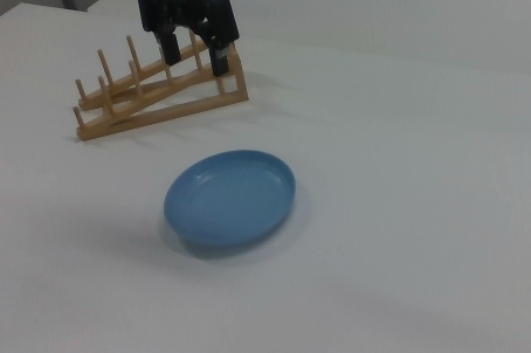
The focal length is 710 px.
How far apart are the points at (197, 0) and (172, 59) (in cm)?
12.3
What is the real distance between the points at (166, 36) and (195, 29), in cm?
8.5
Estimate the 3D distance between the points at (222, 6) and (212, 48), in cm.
5.4
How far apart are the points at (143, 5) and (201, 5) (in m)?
0.105
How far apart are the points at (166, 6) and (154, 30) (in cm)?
6.1
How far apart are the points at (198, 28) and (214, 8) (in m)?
0.040
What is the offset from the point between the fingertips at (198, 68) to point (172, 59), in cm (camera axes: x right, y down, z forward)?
-3.7, -1.3, 2.2
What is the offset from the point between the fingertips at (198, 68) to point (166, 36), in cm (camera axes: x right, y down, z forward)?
-4.2, -4.1, 1.0
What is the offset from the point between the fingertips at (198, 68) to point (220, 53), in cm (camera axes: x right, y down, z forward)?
3.4, -1.7, -5.2
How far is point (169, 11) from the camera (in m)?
0.863
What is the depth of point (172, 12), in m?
0.866
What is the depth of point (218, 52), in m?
0.848
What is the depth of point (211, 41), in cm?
84.0
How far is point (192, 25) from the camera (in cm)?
84.2
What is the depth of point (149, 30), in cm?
91.5
